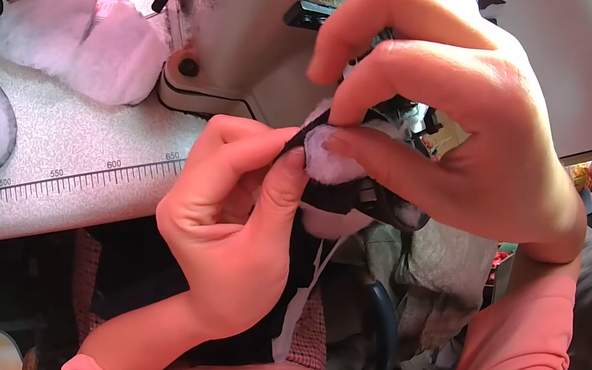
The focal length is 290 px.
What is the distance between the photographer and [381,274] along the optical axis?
48.6 cm

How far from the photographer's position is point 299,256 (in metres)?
0.328

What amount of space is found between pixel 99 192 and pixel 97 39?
0.130 metres

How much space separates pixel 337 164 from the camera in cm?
11.8

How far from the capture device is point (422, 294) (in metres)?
0.478

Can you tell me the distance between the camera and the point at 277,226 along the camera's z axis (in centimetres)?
12.6

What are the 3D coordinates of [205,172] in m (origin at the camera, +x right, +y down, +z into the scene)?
(-0.038, -0.005, 0.119)

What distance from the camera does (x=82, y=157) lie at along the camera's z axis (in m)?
0.184

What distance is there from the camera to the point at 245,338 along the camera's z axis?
294 mm

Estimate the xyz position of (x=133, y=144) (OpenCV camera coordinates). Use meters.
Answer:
(-0.131, -0.033, 0.209)

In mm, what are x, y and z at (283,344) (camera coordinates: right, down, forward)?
(-8, 194, 316)

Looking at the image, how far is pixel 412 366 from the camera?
61.7cm

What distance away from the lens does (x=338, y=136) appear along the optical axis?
0.113 m
